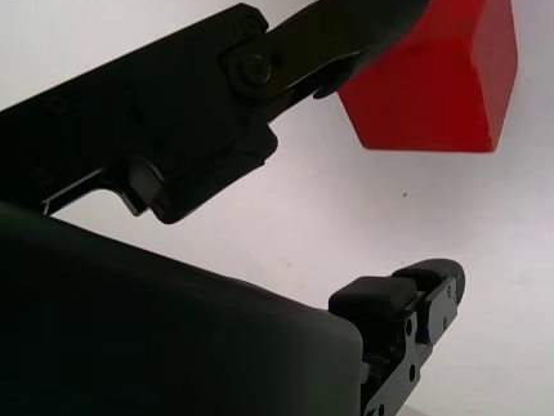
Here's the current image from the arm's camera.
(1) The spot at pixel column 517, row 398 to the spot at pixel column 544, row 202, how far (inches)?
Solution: about 11.8 in
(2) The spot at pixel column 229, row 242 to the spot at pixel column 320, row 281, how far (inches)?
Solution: about 3.3 in
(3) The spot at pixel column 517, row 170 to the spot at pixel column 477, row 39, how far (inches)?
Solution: about 4.4 in
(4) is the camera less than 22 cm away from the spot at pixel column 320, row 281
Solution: no
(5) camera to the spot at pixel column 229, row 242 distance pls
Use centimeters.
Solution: about 44.5 cm
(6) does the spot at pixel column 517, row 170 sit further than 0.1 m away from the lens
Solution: yes
